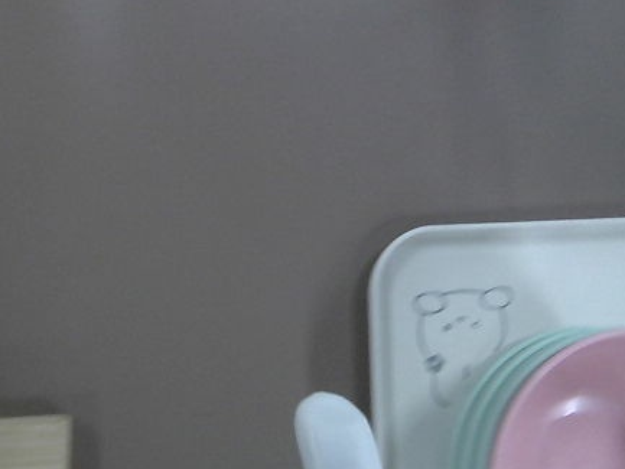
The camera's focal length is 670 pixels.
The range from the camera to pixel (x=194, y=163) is 352 millimeters.
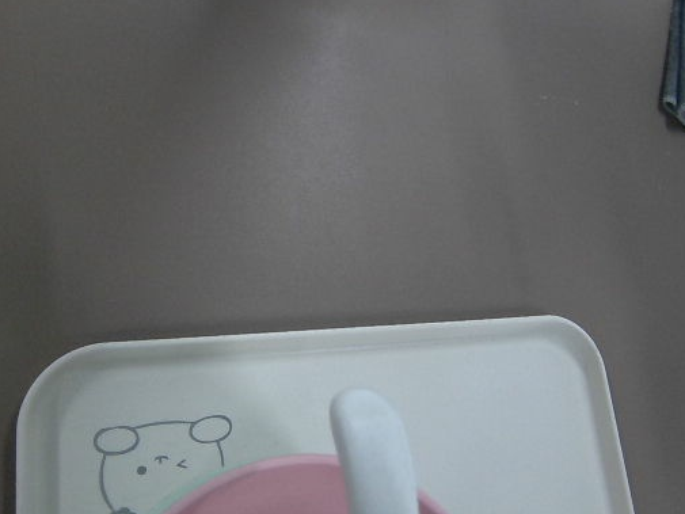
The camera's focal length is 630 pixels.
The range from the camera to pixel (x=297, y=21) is 373 millimeters.
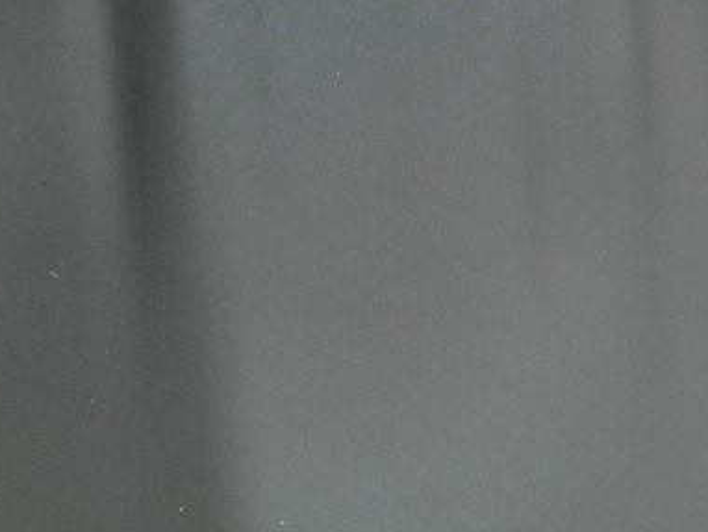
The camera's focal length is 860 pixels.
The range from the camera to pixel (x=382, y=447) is 333 millimeters.
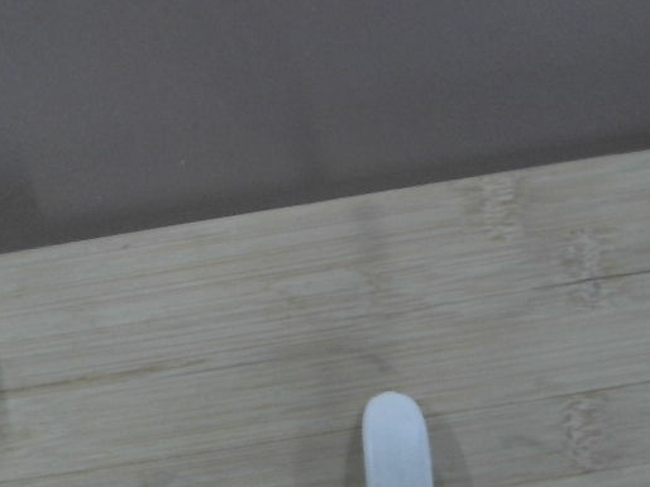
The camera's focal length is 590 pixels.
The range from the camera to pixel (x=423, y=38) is 178 millimeters.
